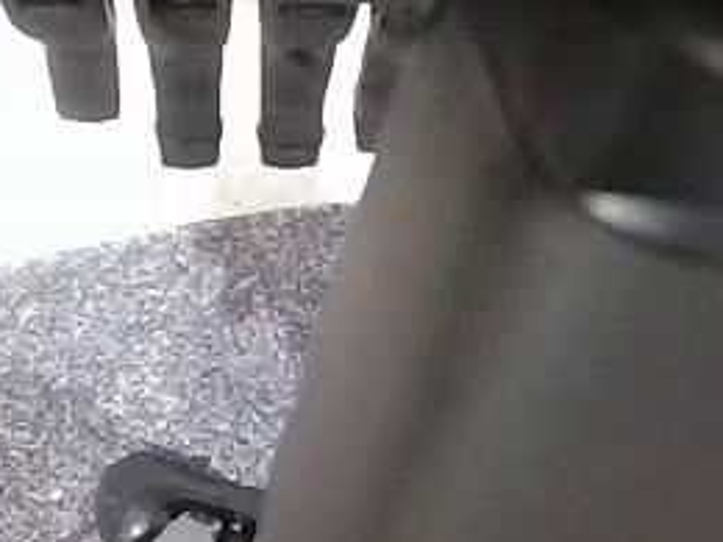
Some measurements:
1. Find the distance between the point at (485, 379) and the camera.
7.0 cm
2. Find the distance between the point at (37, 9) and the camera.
14.3 cm
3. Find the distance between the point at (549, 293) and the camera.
6.6 cm
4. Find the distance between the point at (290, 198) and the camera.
54.8 cm
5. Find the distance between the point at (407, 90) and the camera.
7.5 cm
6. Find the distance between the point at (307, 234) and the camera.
55.1 cm
